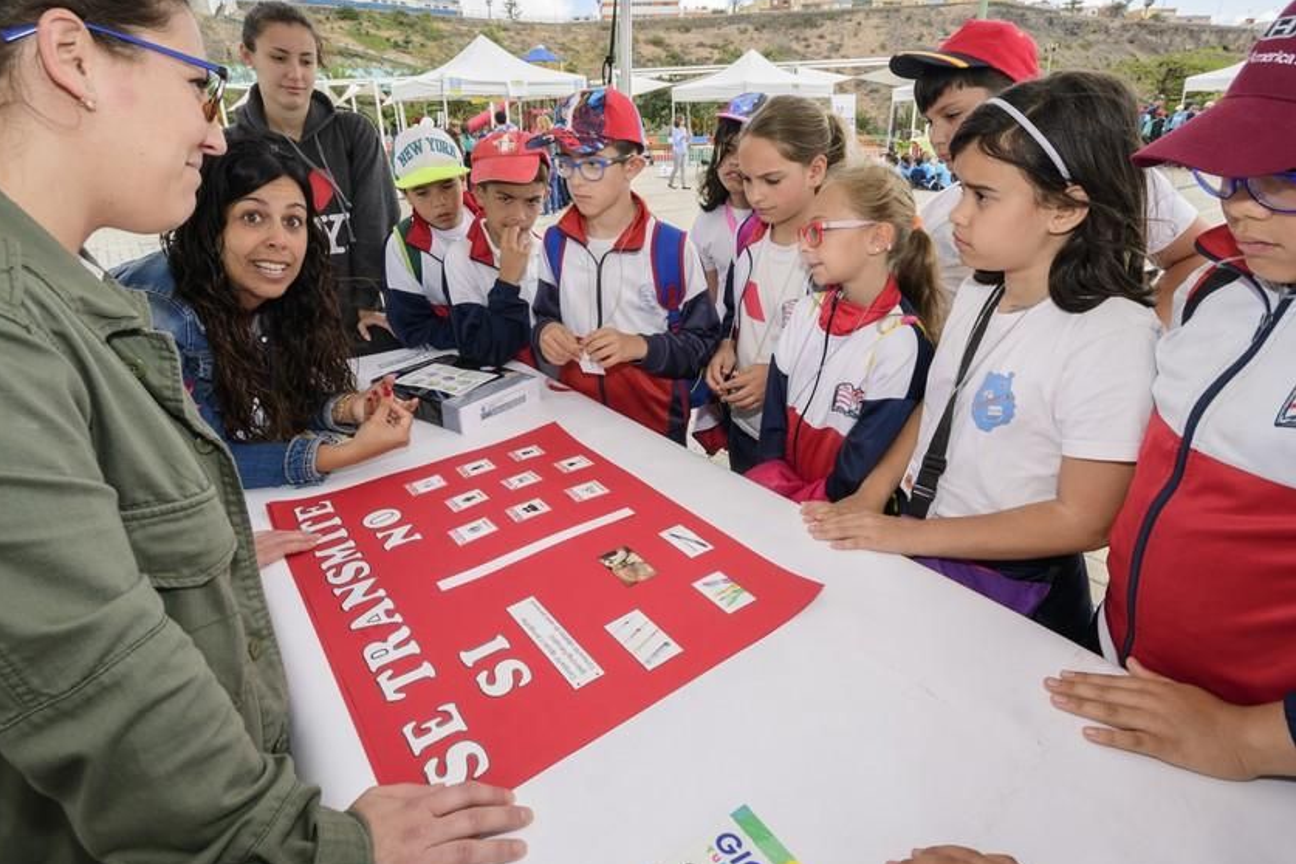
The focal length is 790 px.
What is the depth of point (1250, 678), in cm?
65.2
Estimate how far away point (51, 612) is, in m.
0.421
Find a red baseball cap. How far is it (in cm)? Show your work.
Position in the image: (974, 51)
Edges: (888, 61), (1036, 47)
Apparent size = √((1036 − 888)² + (61 − 47)²) = 149 px
True size ≈ 23.0 cm
Depth = focal length × true size / apparent size = 790 × 23.0 / 149 = 121.9 cm
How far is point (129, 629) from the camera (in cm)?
43.9
